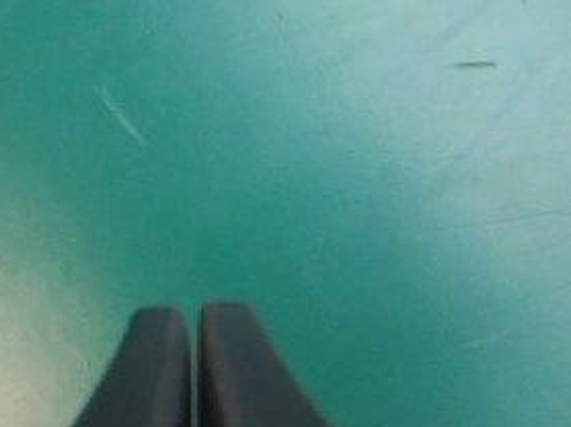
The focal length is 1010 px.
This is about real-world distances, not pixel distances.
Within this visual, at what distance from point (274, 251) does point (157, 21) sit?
63 millimetres

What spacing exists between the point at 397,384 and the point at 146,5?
10.8 centimetres

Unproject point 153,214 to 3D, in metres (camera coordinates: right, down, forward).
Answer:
(-0.032, 0.000, 0.247)

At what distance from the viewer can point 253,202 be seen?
245 mm

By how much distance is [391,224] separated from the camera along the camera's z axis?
0.798 ft

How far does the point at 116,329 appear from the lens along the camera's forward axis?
0.816 ft

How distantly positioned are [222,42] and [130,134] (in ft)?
0.106

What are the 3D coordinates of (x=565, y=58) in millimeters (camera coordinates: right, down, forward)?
(64, -36, 239)

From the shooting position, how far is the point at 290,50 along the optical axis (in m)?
0.243

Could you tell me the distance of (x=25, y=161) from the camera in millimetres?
249

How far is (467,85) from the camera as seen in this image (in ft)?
0.790

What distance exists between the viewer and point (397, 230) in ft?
0.797

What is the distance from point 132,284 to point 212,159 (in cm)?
3.6

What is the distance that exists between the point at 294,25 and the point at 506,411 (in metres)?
0.101

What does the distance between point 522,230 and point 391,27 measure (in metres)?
0.056

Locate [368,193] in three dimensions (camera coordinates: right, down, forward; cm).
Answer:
(1.9, -0.5, 24.3)

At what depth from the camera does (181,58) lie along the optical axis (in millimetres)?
245

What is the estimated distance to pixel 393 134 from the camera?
242 mm
